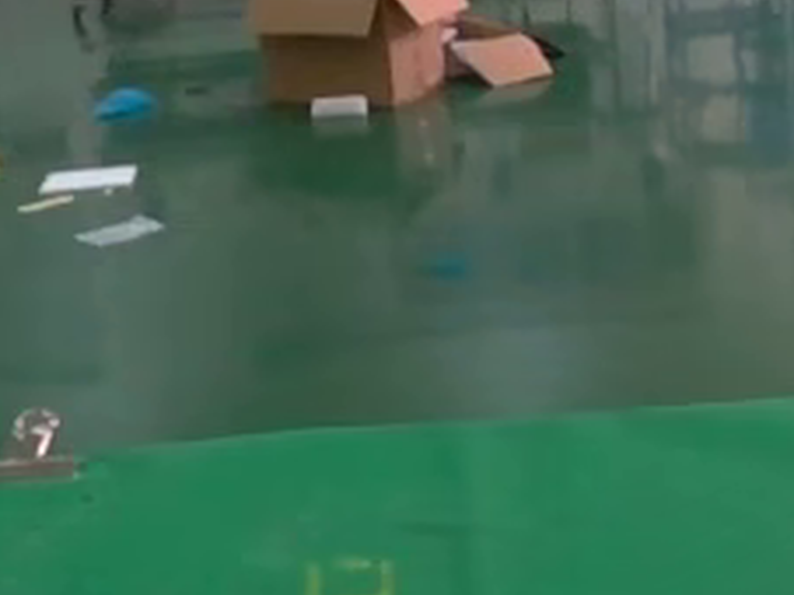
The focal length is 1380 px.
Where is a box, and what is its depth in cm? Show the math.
Pixel: (334, 40)
Edge pixels: (263, 50), (440, 34)
Span in pixels = √((440 - 263)² + (50 - 34)²) = 178 px
Real span ≈ 58.7 cm
Depth = focal length × real span / span in pixels = 1380 × 58.7 / 178 = 455.1 cm
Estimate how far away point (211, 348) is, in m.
2.86
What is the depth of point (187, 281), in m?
3.23
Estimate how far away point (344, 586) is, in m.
0.63
